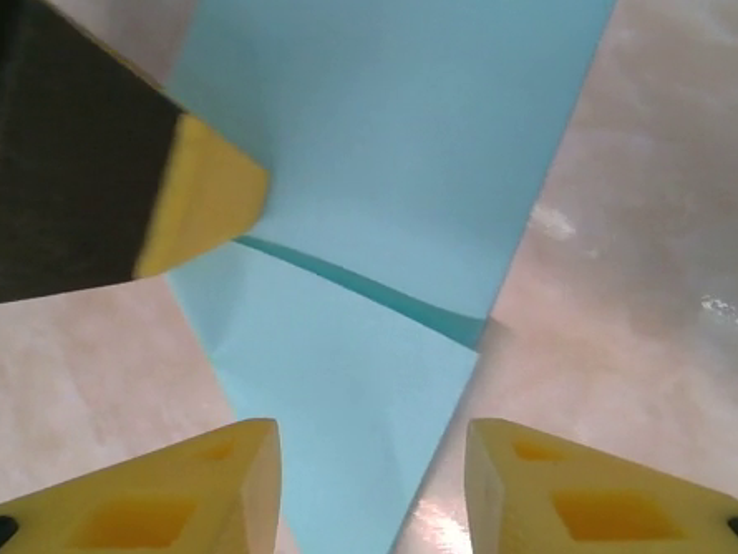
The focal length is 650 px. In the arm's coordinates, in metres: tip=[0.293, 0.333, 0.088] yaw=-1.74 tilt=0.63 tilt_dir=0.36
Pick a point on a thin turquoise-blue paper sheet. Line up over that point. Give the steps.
Thin turquoise-blue paper sheet: at (390, 45)
Where the gripper would land: (476, 367)
Offset right in the image ≈ -0.022 m
Offset up in the image ≈ 0.085 m
Image right, in the arm's axes = (cos(yaw), sin(yaw)) = (cos(-1.74), sin(-1.74)) = (-0.168, -0.986)
Image up, in the arm's axes = (-sin(yaw), cos(yaw)) = (0.986, -0.168)
Move = offset right × image right + offset up × image up = -0.022 × (-0.168, -0.986) + 0.085 × (0.986, -0.168) = (0.088, 0.007) m
Target = tip + move = (0.293, 0.333) + (0.088, 0.007) = (0.381, 0.340) m
Distance to move = √(0.088² + 0.007²) = 0.088 m
Lined up already (within 0.02 m)? 0.088 ≥ 0.02, so no
